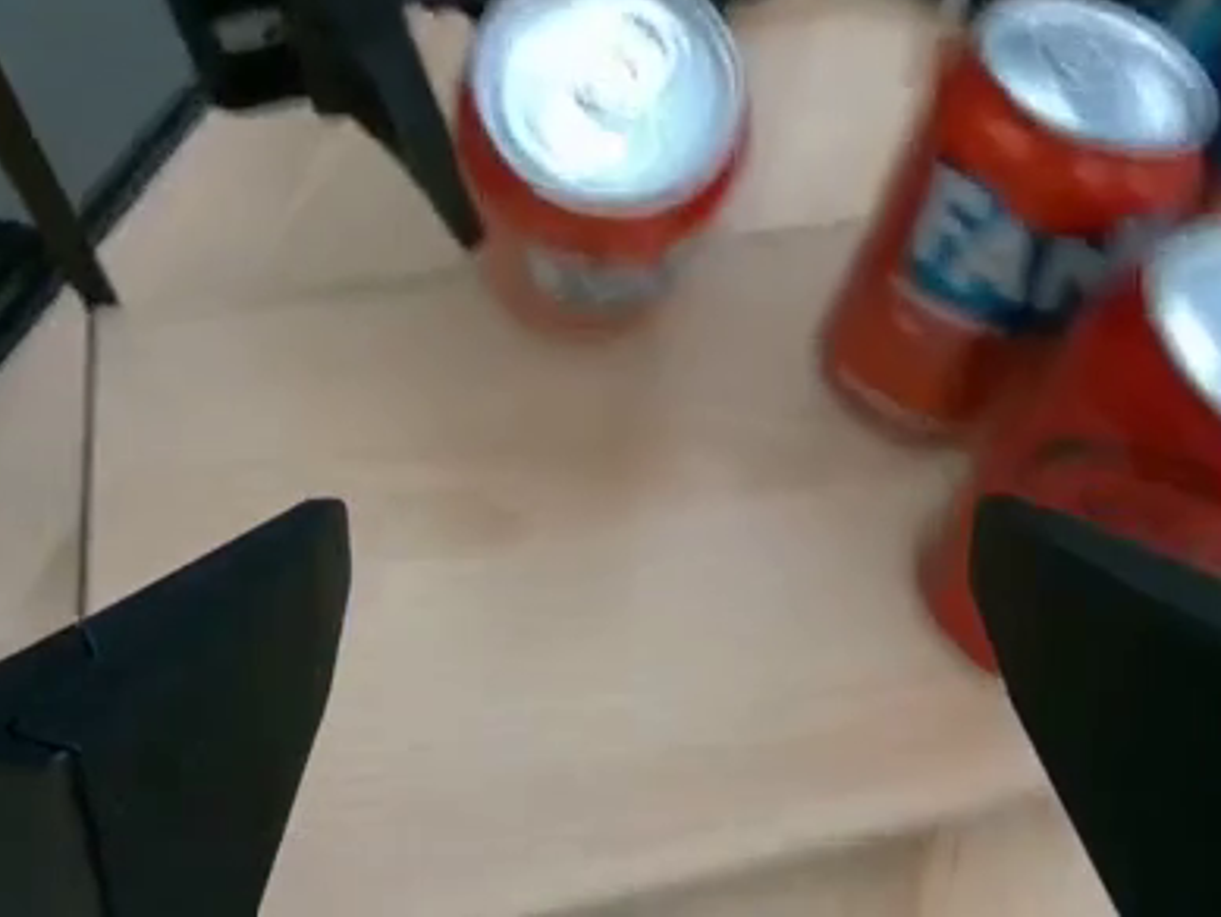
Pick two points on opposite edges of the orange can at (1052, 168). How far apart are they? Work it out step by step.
True size ≈ 12.6 cm
Edges: (932, 431), (1126, 8)
Apparent size = √((1126 − 932)² + (431 − 8)²) = 465 px
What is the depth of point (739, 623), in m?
0.28
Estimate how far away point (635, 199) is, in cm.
20.5
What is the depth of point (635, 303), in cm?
25.2
